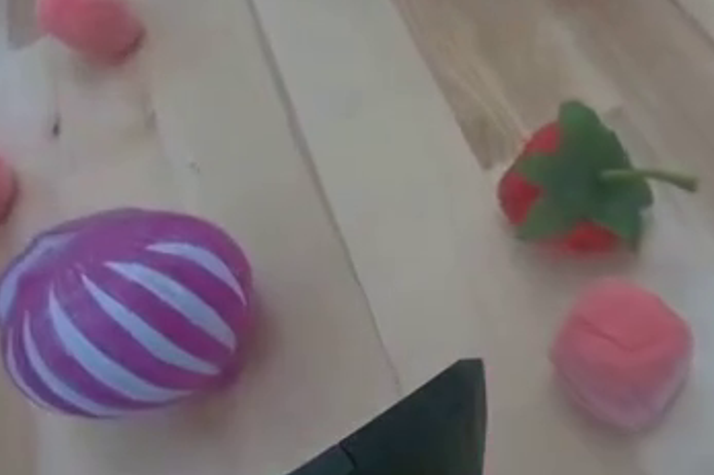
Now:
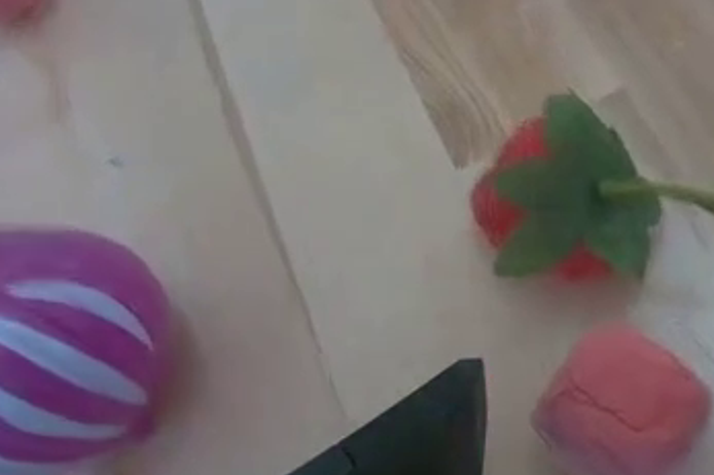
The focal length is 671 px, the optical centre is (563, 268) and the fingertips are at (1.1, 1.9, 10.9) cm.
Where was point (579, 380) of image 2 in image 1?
[585, 316]
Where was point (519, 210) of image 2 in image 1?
[536, 190]
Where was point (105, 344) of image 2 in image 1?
[213, 294]
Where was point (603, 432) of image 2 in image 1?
[604, 356]
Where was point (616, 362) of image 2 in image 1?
[615, 303]
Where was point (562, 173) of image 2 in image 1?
[570, 163]
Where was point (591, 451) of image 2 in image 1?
[595, 370]
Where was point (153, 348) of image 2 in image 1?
[245, 303]
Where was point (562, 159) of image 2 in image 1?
[570, 151]
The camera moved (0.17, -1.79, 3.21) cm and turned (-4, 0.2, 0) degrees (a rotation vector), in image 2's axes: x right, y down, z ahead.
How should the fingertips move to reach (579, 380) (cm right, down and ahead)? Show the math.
In image 1: (585, 316)
Lens distortion: small
Corrected for the turn = (585, 316) rotated by (4, -0.2, 0) degrees = (583, 269)
Disparity in y = 269 − 380 = -111 px
Pixels from centre = 269 − 268 = 1 px
Depth = (focal length × move down − pixels from centre × move ahead) ÷ disparity = (671 × (-1.79) − 1 × 3.21) ÷ (-111) = (-1201.09 − 3.21) ÷ (-111) = -1204.3 ÷ (-111) = 10.8 cm
Right of the camera = (x − centre x) × depth ÷ focal length = (579 − 563) × 10.8 ÷ 671 = 0.3 cm
Down from the camera = (y − centre y) × depth ÷ focal length = (380 − 268) × 10.8 ÷ 671 = 1.8 cm
From the fingertips = (right, down, depth) − fingertips = (0.3, 1.8, 10.8) − (1.1, 1.9, 10.9) = (-0.8, -0.1, -0.1) cm
Between the fingers? yes
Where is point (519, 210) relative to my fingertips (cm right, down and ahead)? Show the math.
In image 1: (536, 190)
Lens distortion: small
Corrected for the turn = (536, 190) rotated by (4, -0.2, 0) degrees = (533, 142)
Disparity in y = 142 − 210 = -68 px
Pixels from centre = 142 − 268 = -126 px
Depth = (focal length × move down − pixels from centre × move ahead) ÷ disparity = (671 × (-1.79) − (-126) × 3.21) ÷ (-68) = (-1201.09 − (-404.46)) ÷ (-68) = -796.63 ÷ (-68) = 11.7 cm
Right of the camera = (x − centre x) × depth ÷ focal length = (519 − 563) × 11.7 ÷ 671 = -0.8 cm
Down from the camera = (y − centre y) × depth ÷ focal length = (210 − 268) × 11.7 ÷ 671 = -1.0 cm
From the fingertips = (right, down, depth) − fingertips = (-0.8, -1.0, 11.7) − (1.1, 1.9, 10.9) = (-1.9, -2.9, 0.8) cm
Between the fingers? no
